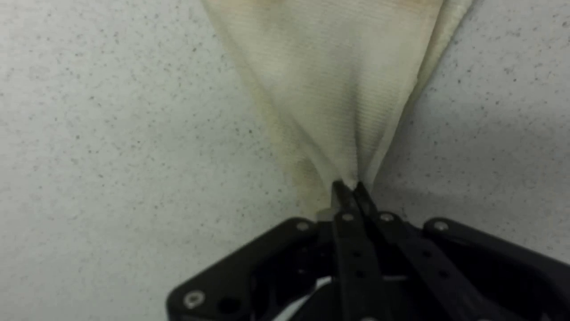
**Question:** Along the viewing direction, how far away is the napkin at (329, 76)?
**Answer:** Roughly 16.5cm

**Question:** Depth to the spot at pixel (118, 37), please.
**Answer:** Roughly 17.2cm

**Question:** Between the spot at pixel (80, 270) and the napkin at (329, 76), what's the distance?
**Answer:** Roughly 23.6cm

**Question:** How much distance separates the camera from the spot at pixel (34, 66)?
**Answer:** Roughly 18.2cm

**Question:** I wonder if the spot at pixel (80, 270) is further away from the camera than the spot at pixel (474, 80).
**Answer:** Yes

